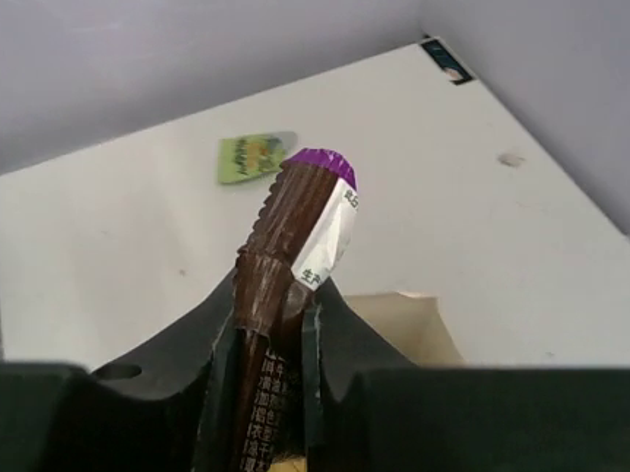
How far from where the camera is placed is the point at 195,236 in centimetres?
69.9

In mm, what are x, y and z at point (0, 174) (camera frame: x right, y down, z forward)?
(-454, -89, 811)

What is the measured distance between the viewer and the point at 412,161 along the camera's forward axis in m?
0.754

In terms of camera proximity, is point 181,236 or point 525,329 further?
point 181,236

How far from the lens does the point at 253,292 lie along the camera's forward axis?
10.8cm

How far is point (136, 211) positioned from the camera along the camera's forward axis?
2.377ft

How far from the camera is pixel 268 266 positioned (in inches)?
4.34

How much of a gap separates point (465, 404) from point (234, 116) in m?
0.812

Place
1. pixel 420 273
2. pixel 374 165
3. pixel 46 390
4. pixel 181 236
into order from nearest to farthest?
1. pixel 46 390
2. pixel 420 273
3. pixel 181 236
4. pixel 374 165

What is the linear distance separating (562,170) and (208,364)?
29.57 inches

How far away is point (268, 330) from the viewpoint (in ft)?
0.348

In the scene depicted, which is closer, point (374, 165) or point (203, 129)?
point (374, 165)

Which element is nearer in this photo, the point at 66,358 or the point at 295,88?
the point at 66,358

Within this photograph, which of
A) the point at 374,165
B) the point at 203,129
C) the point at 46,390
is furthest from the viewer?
the point at 203,129

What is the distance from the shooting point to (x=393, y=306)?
1.139ft

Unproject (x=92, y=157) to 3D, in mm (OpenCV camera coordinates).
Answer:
(-308, -110, 782)

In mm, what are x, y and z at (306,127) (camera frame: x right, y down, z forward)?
(-13, -152, 796)

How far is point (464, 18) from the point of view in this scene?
2.677ft

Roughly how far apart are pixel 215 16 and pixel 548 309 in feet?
1.842

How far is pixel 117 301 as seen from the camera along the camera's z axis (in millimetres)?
651

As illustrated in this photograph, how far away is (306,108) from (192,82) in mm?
175

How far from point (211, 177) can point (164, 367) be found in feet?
2.261

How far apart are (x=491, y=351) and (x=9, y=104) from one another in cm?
67.6
